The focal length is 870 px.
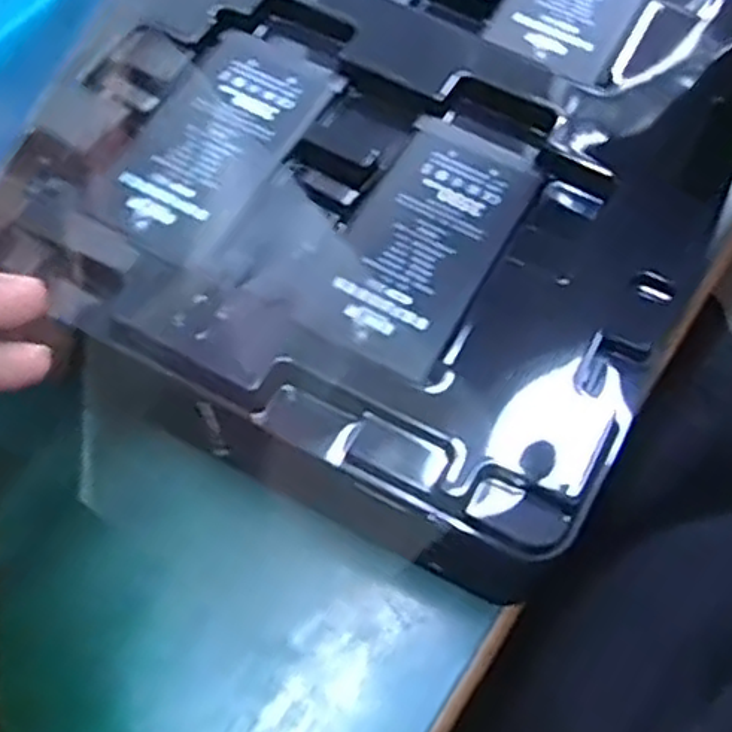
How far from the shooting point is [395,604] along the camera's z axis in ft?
0.895

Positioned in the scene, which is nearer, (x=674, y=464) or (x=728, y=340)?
(x=674, y=464)

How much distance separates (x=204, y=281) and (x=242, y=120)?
61mm

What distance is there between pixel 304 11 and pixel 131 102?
0.066 meters

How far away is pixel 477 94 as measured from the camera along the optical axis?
0.922ft

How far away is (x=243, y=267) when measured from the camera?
0.816ft

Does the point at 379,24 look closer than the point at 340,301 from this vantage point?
No

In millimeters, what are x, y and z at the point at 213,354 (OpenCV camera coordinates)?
(-40, -3, 233)

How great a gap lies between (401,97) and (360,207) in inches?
1.80

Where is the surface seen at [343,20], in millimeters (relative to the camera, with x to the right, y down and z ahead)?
(-7, -116, 290)

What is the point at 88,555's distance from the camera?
26.7cm

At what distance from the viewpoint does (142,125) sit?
27.4 centimetres

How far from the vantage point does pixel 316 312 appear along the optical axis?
0.243 meters

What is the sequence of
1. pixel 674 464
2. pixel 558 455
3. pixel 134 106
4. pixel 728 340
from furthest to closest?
pixel 728 340, pixel 674 464, pixel 134 106, pixel 558 455

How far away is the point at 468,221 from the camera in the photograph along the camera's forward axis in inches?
10.16

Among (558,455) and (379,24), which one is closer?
(558,455)

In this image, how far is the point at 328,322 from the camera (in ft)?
0.795

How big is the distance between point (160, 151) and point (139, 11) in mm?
56

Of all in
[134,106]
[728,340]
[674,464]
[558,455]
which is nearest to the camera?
[558,455]

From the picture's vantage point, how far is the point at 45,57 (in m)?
0.279

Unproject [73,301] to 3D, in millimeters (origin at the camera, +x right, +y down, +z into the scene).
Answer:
(-78, -18, 241)

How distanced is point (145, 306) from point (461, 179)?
101mm

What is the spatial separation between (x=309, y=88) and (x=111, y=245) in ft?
0.270
